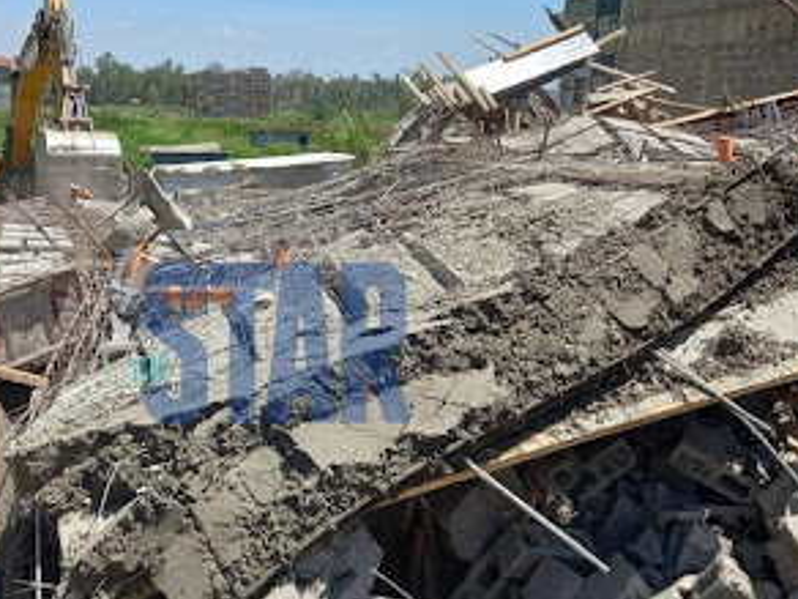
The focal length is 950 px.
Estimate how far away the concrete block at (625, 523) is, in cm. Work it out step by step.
Endpoints: (638, 502), (607, 550)
Real size ≈ 24.8 cm
Size in pixels = √((638 − 607)² + (550 − 502)²) = 57 px
Depth = focal length × real size / size in pixels = 950 × 24.8 / 57 = 413.3 cm
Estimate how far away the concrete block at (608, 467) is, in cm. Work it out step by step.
Endpoints: (570, 493), (632, 447)
Real size ≈ 34.0 cm
Size in pixels = √((632 − 570)² + (493 − 447)²) = 77 px
Depth = focal length × real size / size in pixels = 950 × 34.0 / 77 = 419.5 cm
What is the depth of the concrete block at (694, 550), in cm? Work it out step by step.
Endpoints: (667, 551), (729, 551)
Real size ≈ 25.7 cm
Size in pixels = 729 − 667 = 62 px
Depth = focal length × real size / size in pixels = 950 × 25.7 / 62 = 393.8 cm
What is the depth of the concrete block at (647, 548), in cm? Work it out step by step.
Endpoints: (650, 525), (650, 565)
Real size ≈ 17.0 cm
Size in pixels = 565 − 525 = 40 px
Depth = focal length × real size / size in pixels = 950 × 17.0 / 40 = 403.8 cm
